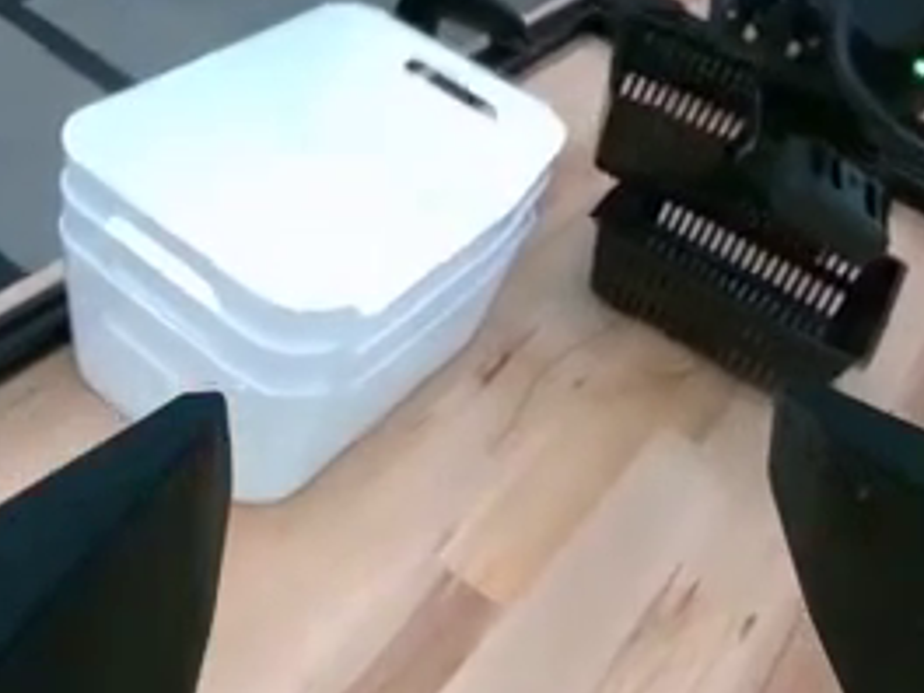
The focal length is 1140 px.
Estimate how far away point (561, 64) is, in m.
0.811
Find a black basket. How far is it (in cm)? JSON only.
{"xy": [708, 267], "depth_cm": 57.5}
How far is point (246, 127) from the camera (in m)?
0.471
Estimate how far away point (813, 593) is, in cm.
9.7
